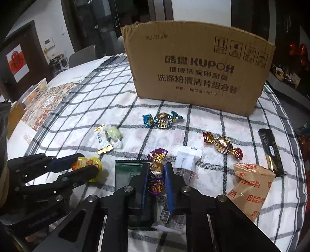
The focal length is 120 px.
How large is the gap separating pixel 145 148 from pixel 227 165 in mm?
118

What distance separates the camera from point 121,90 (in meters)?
0.29

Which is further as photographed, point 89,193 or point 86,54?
point 86,54

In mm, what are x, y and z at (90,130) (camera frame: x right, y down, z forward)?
(-125, 7, 210)

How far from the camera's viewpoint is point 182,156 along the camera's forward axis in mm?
142

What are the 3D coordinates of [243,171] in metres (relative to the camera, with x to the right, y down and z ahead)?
(0.100, 0.049, 0.100)

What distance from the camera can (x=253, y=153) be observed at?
136 mm

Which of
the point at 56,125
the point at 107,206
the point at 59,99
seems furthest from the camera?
the point at 59,99

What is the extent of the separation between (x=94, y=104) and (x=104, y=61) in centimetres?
44.1

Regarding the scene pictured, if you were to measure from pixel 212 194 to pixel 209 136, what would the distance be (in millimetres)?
81

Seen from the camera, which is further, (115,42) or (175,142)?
(115,42)

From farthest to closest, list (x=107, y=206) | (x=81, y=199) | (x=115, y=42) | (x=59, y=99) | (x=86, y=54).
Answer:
(x=115, y=42), (x=86, y=54), (x=59, y=99), (x=81, y=199), (x=107, y=206)

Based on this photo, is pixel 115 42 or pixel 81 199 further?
pixel 115 42

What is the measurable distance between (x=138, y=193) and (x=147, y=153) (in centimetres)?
9.3

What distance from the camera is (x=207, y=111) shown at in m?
0.20

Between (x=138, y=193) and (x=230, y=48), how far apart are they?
0.619ft

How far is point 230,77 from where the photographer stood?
14.3 cm

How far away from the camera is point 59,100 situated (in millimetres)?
357

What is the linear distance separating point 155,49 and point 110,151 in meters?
0.17

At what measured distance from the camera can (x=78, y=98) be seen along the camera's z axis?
1.029 feet

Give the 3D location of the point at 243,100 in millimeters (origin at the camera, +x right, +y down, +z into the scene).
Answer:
(149, -47, 160)

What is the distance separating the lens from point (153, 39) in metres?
0.14

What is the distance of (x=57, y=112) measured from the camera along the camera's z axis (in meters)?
0.29
